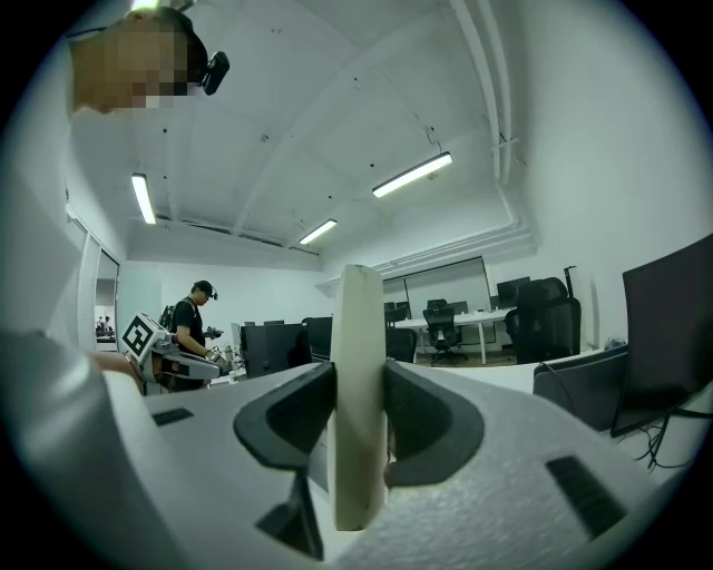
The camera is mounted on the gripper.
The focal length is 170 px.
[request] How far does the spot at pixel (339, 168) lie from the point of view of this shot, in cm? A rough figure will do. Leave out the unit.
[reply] 249
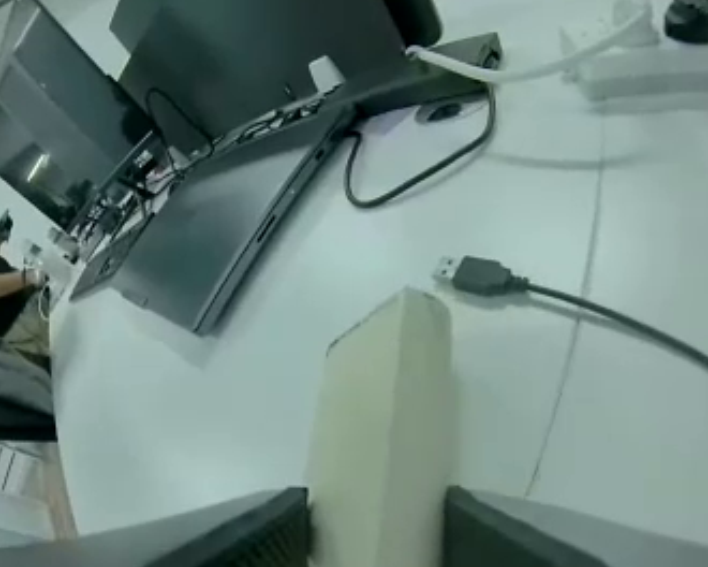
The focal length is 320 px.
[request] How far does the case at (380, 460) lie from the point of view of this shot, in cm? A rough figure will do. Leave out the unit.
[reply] 9
